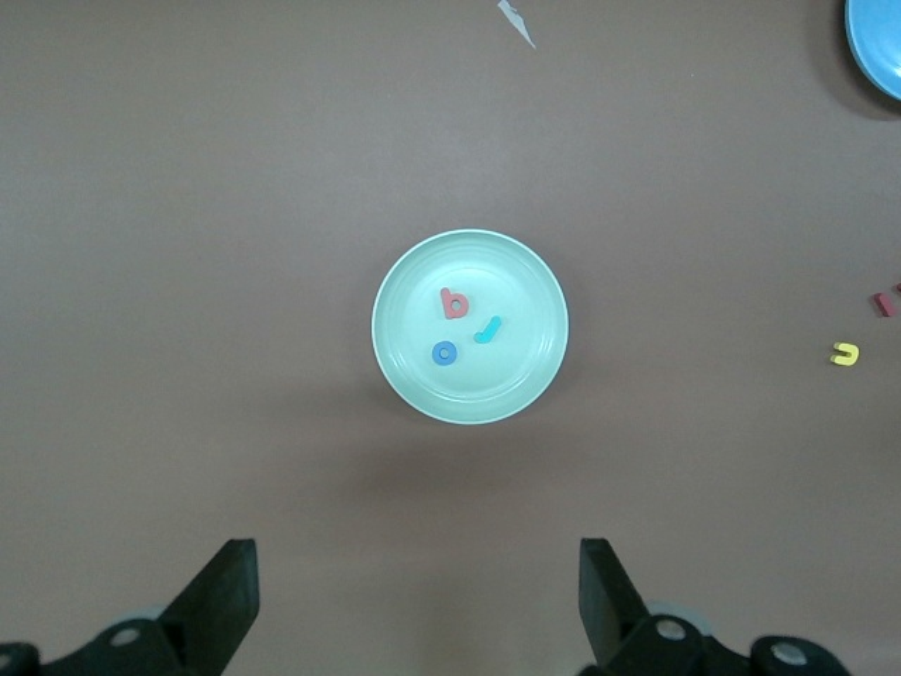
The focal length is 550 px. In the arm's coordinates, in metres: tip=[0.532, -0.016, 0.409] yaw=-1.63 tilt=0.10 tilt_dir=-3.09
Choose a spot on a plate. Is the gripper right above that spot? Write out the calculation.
Plate: pixel (470, 320)
Spot straight below the gripper: (440, 330)
Error right in the image ≈ 0.032 m
Error up in the image ≈ 0.010 m
Image right, in the arm's axes = (cos(yaw), sin(yaw)) = (cos(-1.63), sin(-1.63)) = (-0.059, -0.998)
Image up, in the arm's axes = (-sin(yaw), cos(yaw)) = (0.998, -0.059)
Move = error right × image right + error up × image up = 0.032 × (-0.059, -0.998) + 0.010 × (0.998, -0.059) = (0.008, -0.033) m
Target = tip + move = (0.532, -0.016) + (0.008, -0.033) = (0.540, -0.049) m
Distance to move = √(0.008² + (-0.033)²) = 0.034 m
Lined up (within 0.02 m)? 0.034 ≥ 0.02, so no
